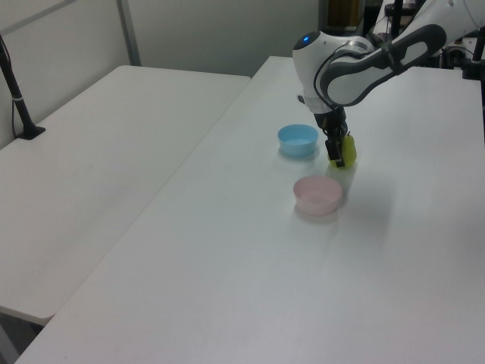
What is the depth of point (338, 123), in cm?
114.0
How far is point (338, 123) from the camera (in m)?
1.139
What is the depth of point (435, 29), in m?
0.854
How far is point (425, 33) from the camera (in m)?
0.859
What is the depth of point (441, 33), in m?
0.858
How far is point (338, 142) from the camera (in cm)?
118.2
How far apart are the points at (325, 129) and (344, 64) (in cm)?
23.2
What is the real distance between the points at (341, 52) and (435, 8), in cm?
20.3
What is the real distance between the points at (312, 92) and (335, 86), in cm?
13.6
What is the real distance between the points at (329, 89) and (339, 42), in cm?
12.6
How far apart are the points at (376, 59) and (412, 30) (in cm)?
8.2
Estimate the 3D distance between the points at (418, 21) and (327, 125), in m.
0.339
